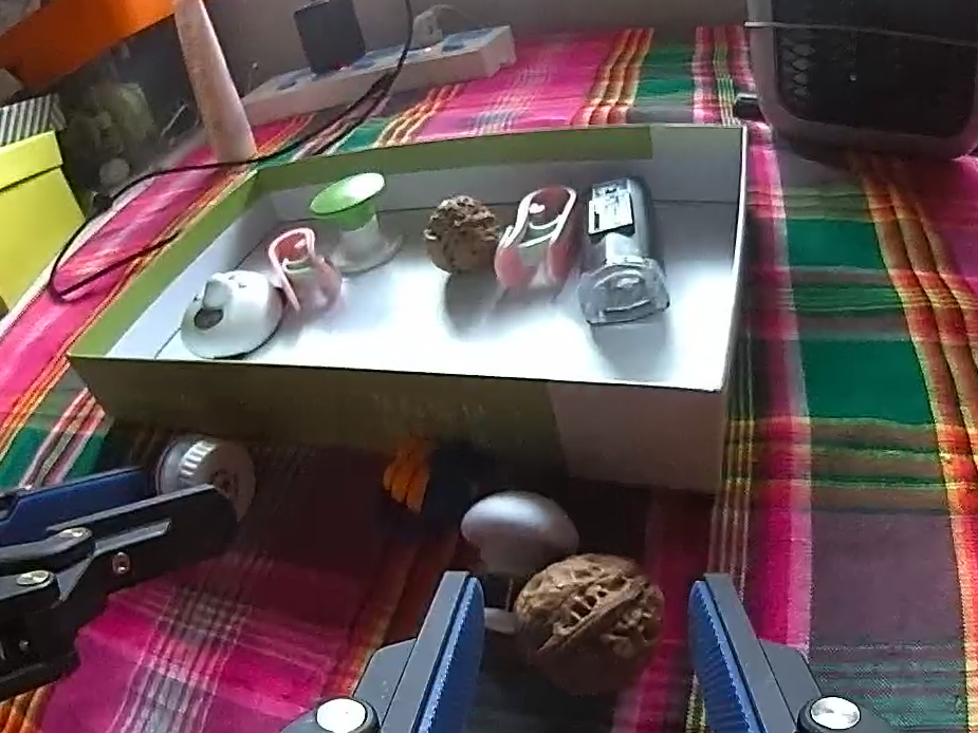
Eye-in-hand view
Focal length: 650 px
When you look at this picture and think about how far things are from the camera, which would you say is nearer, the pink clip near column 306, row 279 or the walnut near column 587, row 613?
walnut
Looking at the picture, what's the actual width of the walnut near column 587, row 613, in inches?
1.1
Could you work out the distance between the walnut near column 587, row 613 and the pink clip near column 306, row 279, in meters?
0.189
